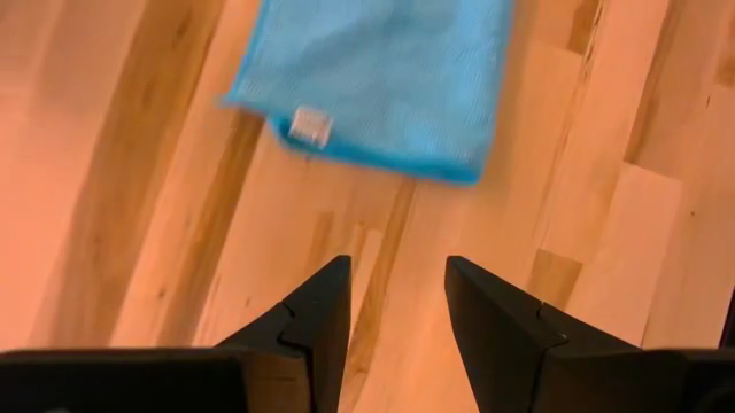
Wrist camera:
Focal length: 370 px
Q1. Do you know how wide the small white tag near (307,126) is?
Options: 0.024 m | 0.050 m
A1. 0.024 m

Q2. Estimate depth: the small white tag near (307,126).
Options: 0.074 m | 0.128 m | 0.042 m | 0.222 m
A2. 0.222 m

